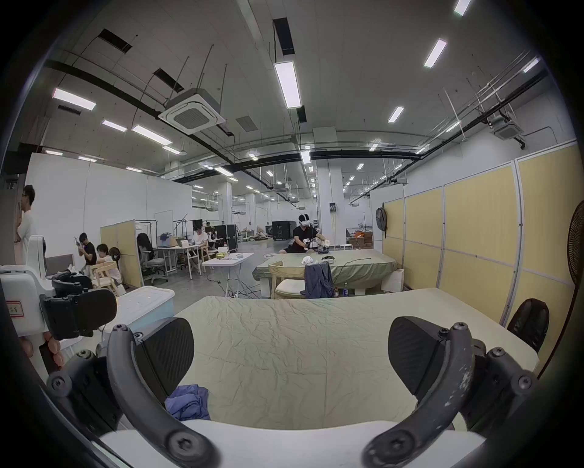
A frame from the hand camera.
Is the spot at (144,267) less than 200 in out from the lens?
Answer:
Yes
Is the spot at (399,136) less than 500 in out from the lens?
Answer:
Yes
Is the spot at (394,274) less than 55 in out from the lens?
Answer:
No
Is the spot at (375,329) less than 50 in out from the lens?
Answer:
Yes
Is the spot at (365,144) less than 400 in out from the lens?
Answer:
Yes
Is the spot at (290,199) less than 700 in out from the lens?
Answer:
Yes
